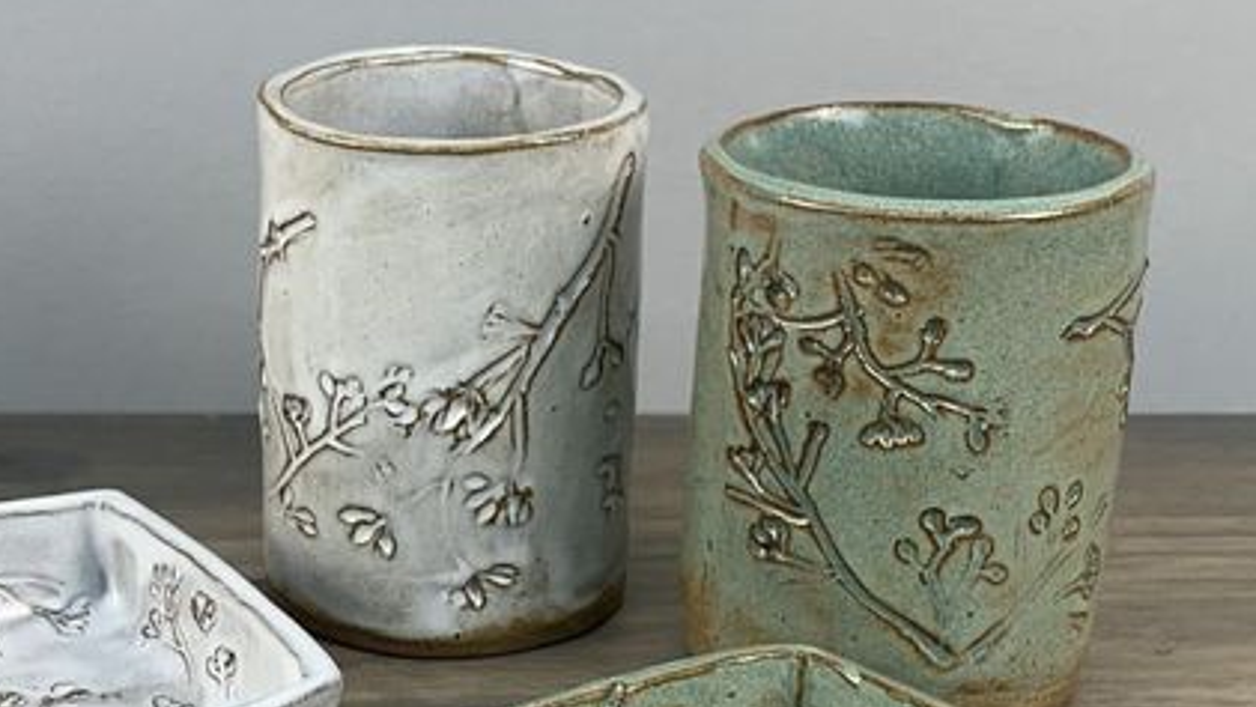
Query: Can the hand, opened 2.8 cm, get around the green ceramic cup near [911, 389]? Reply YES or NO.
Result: NO
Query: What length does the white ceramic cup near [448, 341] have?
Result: 10.1 cm
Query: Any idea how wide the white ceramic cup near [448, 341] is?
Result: 6.2 cm
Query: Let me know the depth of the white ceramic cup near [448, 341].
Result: 60.2 cm
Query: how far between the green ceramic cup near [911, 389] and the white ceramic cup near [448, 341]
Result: 7.9 cm
